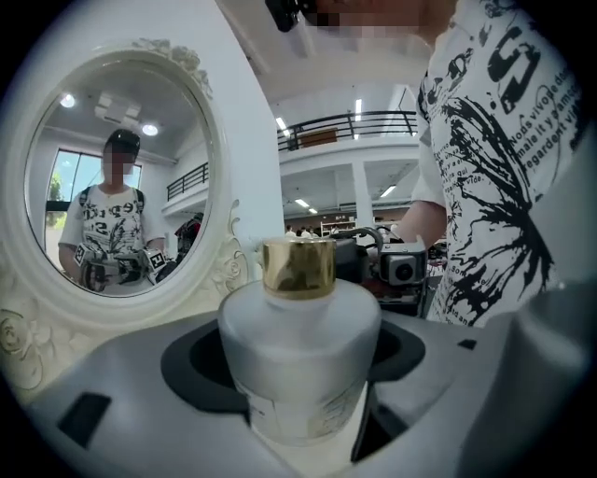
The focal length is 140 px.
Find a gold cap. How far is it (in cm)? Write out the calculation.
Position in the image: (299, 268)
Edge pixels: (299, 238), (299, 300)
Apparent size = 300 - 238 = 62 px
True size ~ 3.4 cm
Depth = focal length * true size / apparent size = 140 * 3.4 / 62 = 7.7 cm
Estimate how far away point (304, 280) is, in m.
0.072
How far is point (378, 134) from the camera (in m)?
2.563
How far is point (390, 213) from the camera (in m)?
4.012
